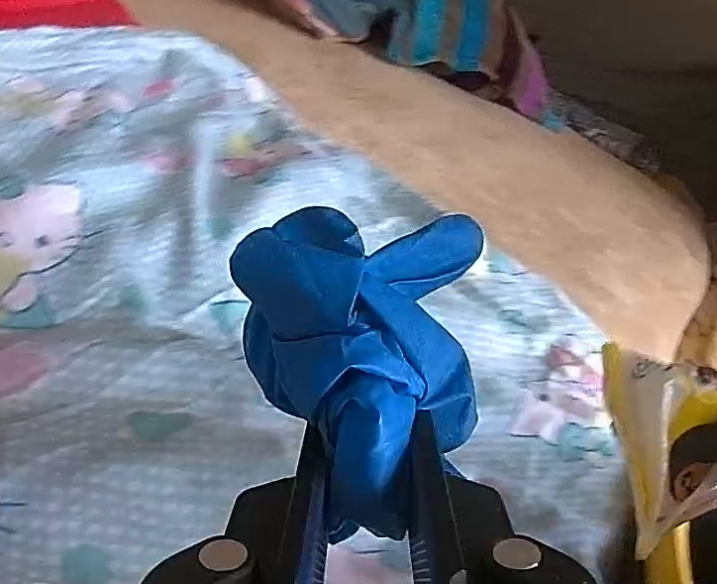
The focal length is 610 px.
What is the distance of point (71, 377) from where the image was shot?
237 millimetres

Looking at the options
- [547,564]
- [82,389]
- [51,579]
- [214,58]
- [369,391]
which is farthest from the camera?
[214,58]

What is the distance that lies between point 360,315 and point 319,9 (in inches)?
38.72

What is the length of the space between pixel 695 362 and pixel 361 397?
1.046 m

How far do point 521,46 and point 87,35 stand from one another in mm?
906

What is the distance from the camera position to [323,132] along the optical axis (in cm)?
65.7

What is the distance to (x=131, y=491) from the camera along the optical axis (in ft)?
0.666

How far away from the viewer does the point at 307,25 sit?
102.0cm

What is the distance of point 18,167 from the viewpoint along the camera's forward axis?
0.317 metres

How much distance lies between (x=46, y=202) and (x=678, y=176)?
152.7 centimetres

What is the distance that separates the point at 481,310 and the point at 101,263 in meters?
0.241

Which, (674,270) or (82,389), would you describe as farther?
(674,270)

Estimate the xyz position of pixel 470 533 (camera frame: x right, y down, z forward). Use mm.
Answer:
(17, 36, 84)

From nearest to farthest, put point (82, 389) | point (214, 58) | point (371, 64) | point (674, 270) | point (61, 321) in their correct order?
1. point (82, 389)
2. point (61, 321)
3. point (214, 58)
4. point (674, 270)
5. point (371, 64)

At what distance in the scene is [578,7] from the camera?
4.797 feet

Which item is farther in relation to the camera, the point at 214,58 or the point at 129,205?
the point at 214,58

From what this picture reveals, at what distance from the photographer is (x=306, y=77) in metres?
0.804

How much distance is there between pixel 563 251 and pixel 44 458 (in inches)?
22.42

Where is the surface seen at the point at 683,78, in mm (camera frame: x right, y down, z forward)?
(843, -554, 1353)

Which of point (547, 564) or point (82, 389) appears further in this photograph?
point (82, 389)

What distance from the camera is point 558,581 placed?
0.229 ft

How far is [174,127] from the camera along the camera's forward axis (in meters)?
0.440

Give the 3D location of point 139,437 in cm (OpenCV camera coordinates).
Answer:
(-8.6, 5.7, 22.5)
